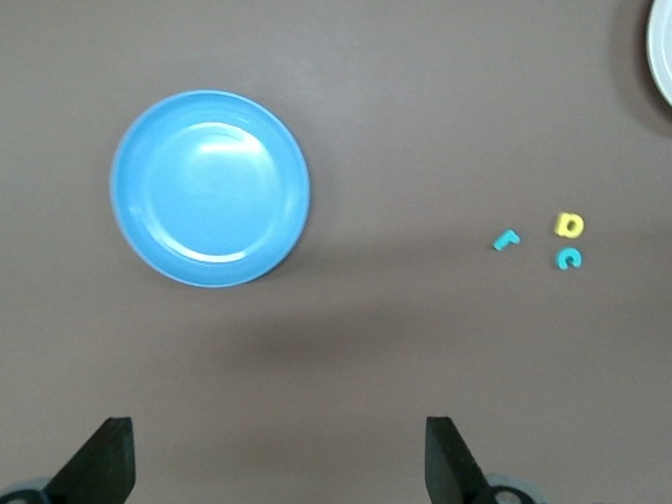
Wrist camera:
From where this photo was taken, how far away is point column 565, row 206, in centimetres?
53.7 cm
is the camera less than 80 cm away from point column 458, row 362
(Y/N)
Y
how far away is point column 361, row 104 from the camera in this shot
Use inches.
20.0 in
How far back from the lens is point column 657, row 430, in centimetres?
58.8 cm
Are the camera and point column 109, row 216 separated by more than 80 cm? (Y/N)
N
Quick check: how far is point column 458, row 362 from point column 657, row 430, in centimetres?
24.7 cm
